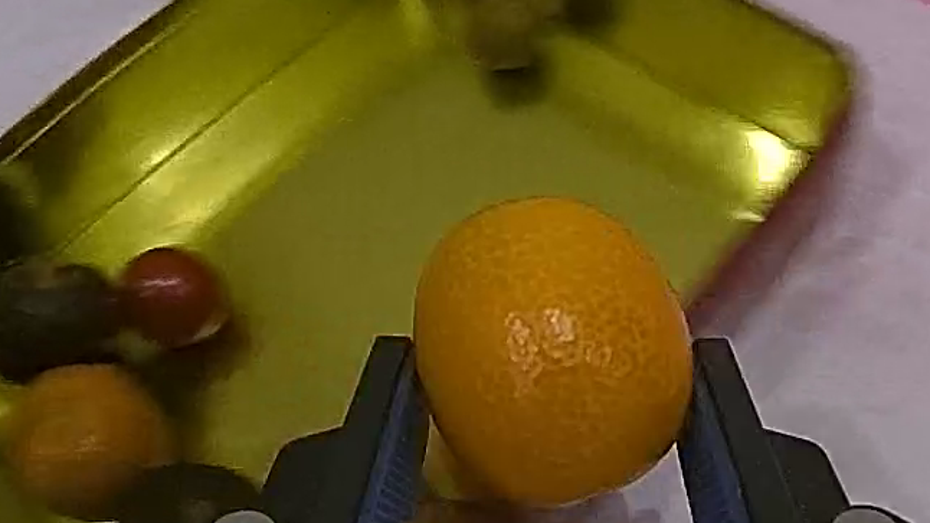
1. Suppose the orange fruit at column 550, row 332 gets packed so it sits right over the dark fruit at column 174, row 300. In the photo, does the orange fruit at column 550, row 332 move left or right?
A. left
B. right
A. left
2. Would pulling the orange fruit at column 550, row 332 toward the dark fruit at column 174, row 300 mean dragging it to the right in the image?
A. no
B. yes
A. no
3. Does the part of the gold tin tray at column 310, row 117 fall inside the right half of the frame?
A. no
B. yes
A. no
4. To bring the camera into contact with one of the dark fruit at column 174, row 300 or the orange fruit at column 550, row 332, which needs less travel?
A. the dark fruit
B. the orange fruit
B. the orange fruit
